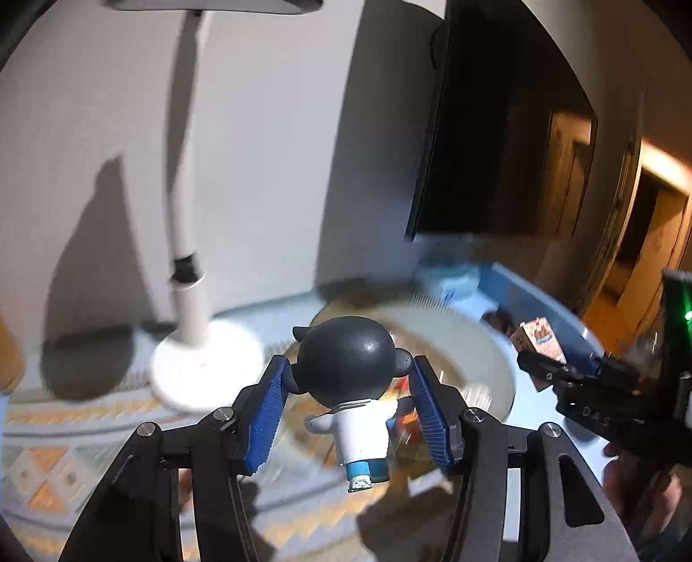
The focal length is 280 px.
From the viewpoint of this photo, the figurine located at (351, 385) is 0.107 meters away.
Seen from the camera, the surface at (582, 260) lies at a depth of 1.445 meters.
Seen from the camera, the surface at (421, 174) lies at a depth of 0.344 meters.
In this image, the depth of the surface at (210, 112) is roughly 0.258 meters.
